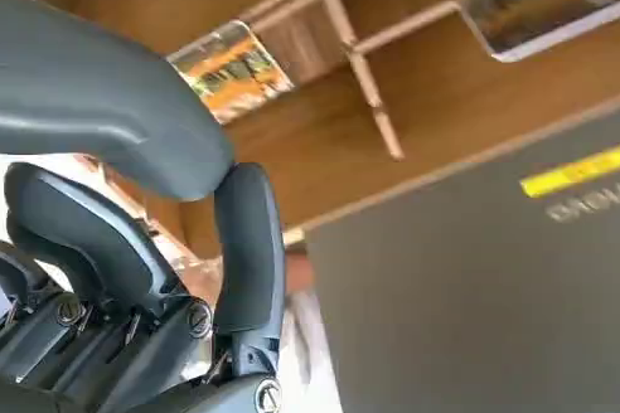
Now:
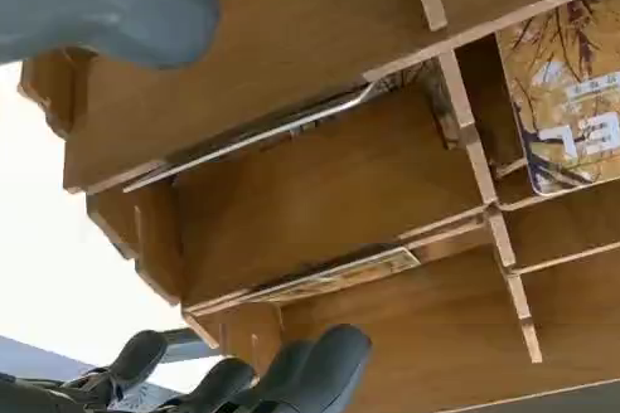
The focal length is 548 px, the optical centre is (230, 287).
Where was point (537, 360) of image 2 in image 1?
[397, 153]
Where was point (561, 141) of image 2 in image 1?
out of view
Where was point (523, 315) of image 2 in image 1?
[374, 101]
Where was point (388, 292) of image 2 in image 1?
[268, 119]
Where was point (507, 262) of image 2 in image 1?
[346, 38]
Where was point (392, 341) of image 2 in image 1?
[273, 163]
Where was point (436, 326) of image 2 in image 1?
[311, 142]
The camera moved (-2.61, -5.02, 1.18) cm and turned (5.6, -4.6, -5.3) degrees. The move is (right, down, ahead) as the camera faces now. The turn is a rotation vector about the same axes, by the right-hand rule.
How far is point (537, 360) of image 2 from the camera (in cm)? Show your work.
Match in image 1: (397, 153)
Lens distortion: small
Corrected for the turn = (397, 153) rotated by (-5.6, 4.6, 5.3) degrees = (452, 224)
Shift in y = 224 - 360 = -136 px
Pixels from centre = 224 - 287 = -63 px
Depth = (focal length × move down - pixels from centre × move ahead) / shift = (548 × (-5.02) - (-63) × 1.18) / (-136) = (-2750.96 - (-74.34)) / (-136) = -2676.62 / (-136) = 19.7 cm
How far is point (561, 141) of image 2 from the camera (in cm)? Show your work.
Match in image 1: out of view, so can't triangulate
Depth ≈ 12.9 cm
